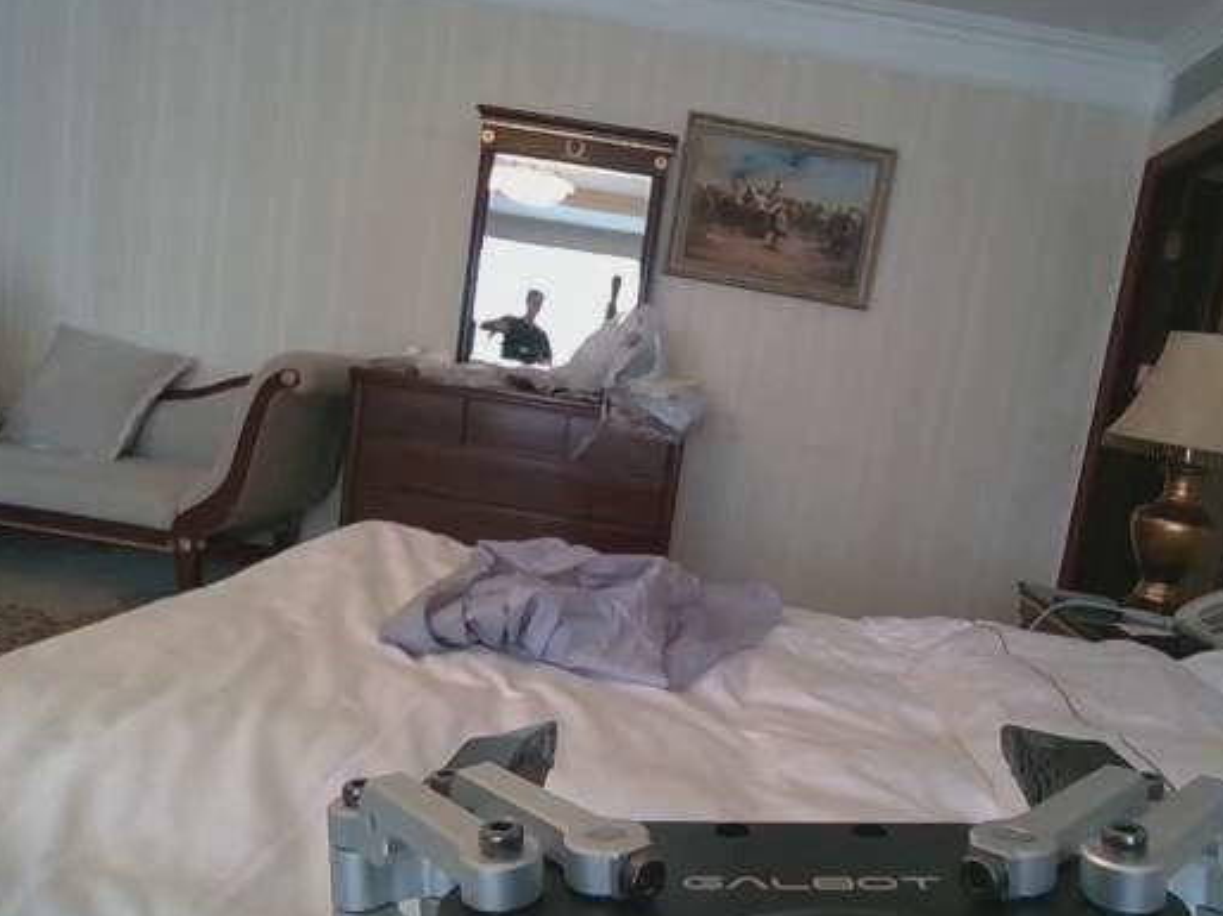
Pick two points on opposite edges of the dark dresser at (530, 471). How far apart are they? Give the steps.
Physical span ≈ 112.9 cm
Endpoints: (351, 444), (675, 493)
Span in pixels = √((675 - 351)² + (493 - 444)²) = 328 px
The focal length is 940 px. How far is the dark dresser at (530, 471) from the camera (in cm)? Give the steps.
Distance = focal length · physical span / span in pixels = 940 · 112.9 / 328 = 323.6 cm
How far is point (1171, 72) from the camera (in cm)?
339.4
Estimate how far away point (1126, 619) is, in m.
2.242
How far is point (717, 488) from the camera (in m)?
3.719
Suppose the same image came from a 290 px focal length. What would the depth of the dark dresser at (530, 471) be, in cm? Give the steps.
Distance = focal length · physical span / span in pixels = 290 · 112.9 / 328 = 99.8 cm
